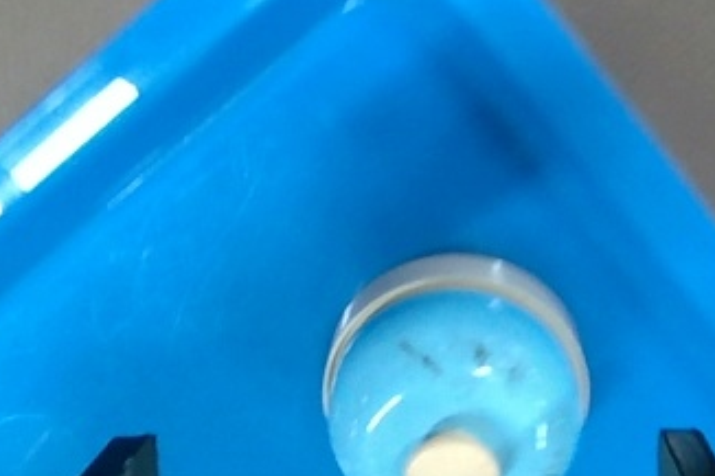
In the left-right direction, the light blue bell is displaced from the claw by 0.011 m right.
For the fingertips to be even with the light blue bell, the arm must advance 0.019 m.
